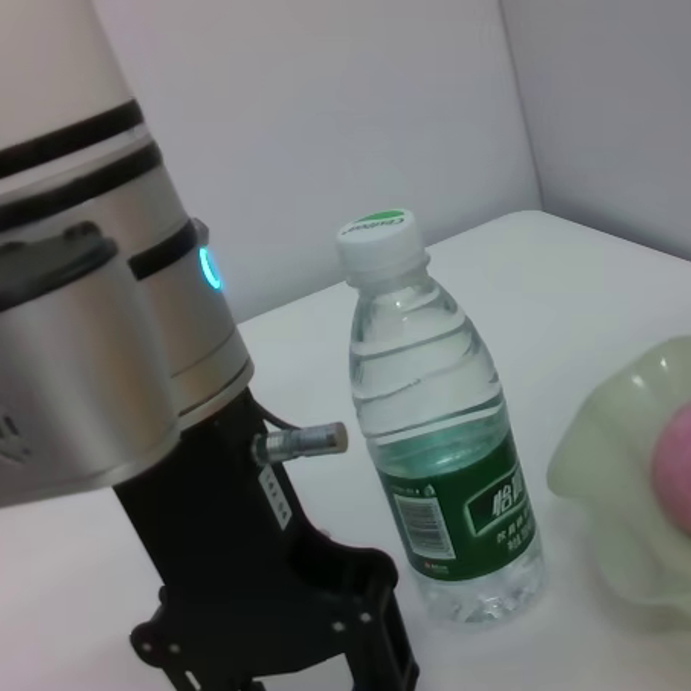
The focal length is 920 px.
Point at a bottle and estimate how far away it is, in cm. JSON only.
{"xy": [430, 427], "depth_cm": 35.7}
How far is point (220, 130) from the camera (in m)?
0.769
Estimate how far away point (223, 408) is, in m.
0.262
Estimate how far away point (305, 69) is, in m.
0.780
